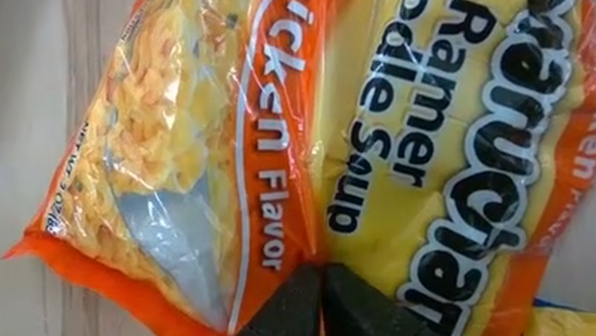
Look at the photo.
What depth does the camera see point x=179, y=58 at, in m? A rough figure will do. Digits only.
0.10

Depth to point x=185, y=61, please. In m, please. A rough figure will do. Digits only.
0.10

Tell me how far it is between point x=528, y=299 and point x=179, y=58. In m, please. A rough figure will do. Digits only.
0.08

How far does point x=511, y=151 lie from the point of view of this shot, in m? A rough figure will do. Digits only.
0.08

